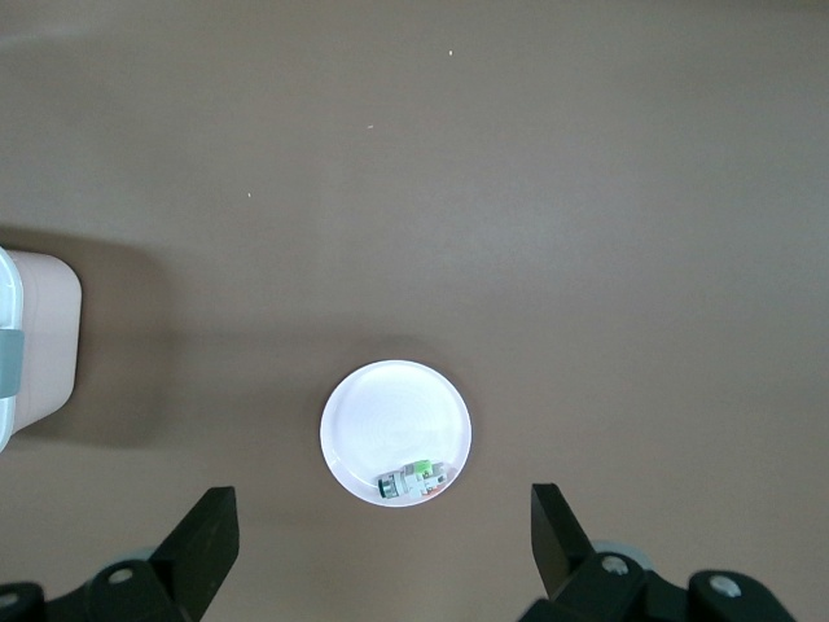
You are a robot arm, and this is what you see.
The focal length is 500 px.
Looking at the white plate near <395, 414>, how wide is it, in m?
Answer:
About 0.19 m
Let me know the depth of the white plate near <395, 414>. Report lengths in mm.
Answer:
About 623 mm
